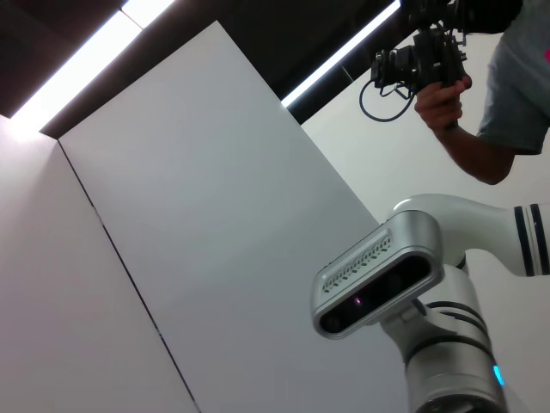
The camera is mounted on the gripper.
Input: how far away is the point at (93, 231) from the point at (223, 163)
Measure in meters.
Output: 0.300m.
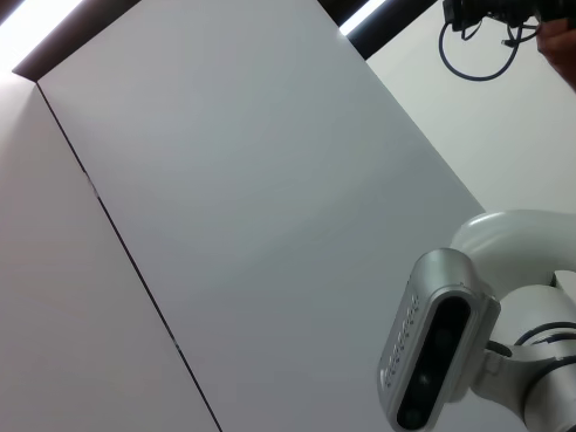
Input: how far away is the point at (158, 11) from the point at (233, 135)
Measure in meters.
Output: 0.273m.
